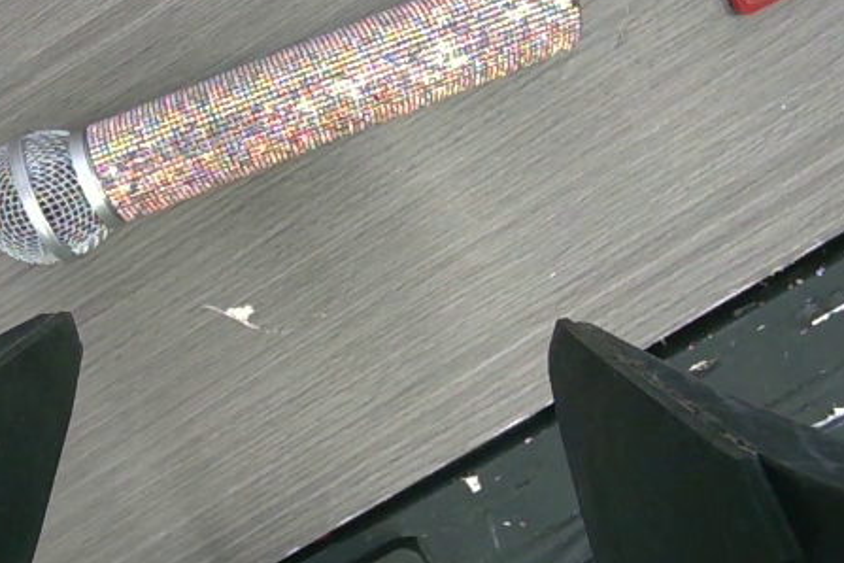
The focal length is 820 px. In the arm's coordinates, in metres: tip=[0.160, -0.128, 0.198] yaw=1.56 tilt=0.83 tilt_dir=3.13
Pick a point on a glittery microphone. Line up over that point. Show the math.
Glittery microphone: at (68, 184)
Where the gripper would land: (316, 257)
Error right in the picture ≈ -0.086 m
Error up in the picture ≈ 0.029 m
Picture right, in the arm's axes = (cos(yaw), sin(yaw)) = (cos(1.56), sin(1.56)) = (0.011, 1.000)
Picture up, in the arm's axes = (-sin(yaw), cos(yaw)) = (-1.000, 0.011)
Move = error right × picture right + error up × picture up = -0.086 × (0.011, 1.000) + 0.029 × (-1.000, 0.011) = (-0.030, -0.086) m
New position = tip + move = (0.160, -0.128) + (-0.030, -0.086) = (0.130, -0.214) m
Distance to move = √((-0.030)² + (-0.086)²) = 0.091 m
Lined up before the move (within 0.02 m)? 0.091 ≥ 0.02, so no
